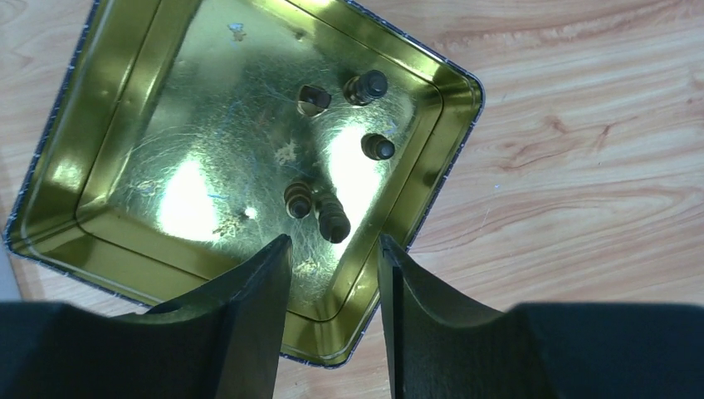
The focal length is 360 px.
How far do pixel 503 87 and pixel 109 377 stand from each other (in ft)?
0.807

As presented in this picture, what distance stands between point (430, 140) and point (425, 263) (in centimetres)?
8.4

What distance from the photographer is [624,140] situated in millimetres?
250

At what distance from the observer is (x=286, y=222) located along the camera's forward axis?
0.221m

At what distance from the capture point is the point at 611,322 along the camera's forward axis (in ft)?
0.107

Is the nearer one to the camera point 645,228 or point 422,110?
point 422,110

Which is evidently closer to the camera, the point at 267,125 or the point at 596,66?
the point at 267,125

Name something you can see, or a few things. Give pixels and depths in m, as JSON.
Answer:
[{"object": "gold tin", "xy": [51, 200], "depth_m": 0.169}]

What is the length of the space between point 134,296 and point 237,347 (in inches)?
4.91

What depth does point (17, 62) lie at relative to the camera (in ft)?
0.616

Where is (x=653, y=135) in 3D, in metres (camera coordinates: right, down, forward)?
(0.218, -0.045, 0.253)

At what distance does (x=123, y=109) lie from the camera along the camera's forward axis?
0.634 feet

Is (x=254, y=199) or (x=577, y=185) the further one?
(x=577, y=185)

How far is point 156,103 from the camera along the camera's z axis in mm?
197

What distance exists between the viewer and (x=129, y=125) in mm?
196

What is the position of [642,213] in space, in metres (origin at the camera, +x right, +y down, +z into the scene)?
(0.220, 0.012, 0.264)

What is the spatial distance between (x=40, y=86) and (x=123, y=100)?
0.147 ft

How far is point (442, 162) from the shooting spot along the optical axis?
186 millimetres
